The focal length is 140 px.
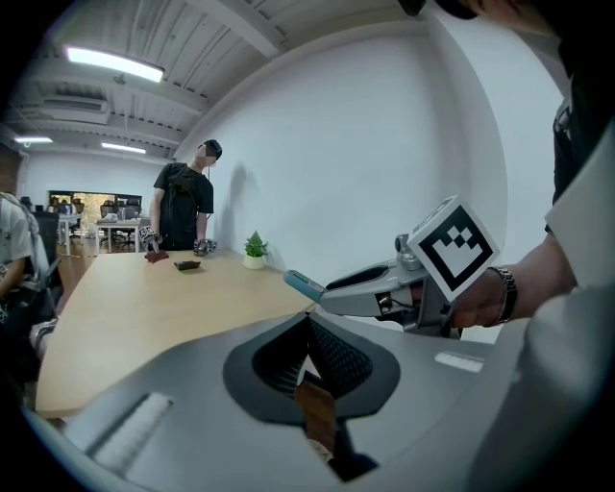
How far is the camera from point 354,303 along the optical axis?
14.6 cm

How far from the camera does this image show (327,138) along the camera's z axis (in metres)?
0.703

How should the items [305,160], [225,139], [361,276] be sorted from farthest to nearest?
1. [225,139]
2. [305,160]
3. [361,276]

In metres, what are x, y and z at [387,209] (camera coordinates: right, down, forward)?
(0.346, -0.151, 0.574)

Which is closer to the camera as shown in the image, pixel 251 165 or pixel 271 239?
pixel 271 239

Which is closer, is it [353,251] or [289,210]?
[353,251]

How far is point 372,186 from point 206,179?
49.63 inches

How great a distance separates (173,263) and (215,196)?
0.967 meters

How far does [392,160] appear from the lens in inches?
21.55

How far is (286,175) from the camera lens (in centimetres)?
85.1

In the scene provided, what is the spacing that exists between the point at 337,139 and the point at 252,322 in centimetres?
90.7

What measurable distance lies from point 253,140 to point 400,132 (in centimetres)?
109.7

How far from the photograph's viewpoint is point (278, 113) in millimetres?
891

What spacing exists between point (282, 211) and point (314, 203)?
0.750 ft

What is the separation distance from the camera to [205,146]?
2.911 ft

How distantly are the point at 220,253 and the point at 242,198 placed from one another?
46.9 centimetres

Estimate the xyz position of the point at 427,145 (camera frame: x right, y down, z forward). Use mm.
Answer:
(528, -440, 459)

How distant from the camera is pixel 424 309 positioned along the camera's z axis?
0.326 feet

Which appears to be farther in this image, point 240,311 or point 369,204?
point 369,204

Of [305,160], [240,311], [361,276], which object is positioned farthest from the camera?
[305,160]

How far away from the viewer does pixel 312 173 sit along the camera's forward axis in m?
0.757

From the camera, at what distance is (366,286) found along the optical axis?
0.478ft

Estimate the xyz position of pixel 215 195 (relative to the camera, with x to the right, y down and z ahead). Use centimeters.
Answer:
(-97.6, -52.3, 134.7)
